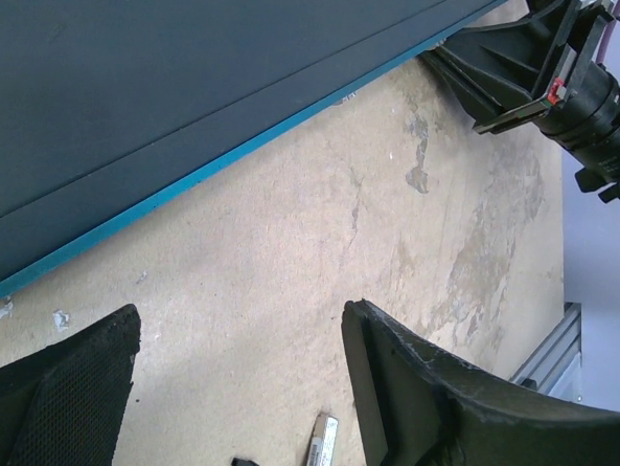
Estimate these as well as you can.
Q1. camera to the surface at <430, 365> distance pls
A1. It's roughly 9.9 cm from the lens.

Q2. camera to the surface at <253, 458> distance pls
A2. It's roughly 24.5 cm from the lens.

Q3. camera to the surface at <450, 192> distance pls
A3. It's roughly 39.4 cm from the lens.

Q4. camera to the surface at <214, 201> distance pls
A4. It's roughly 21.9 cm from the lens.

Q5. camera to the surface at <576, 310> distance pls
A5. It's roughly 67.4 cm from the lens.

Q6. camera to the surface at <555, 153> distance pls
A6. It's roughly 58.8 cm from the lens.

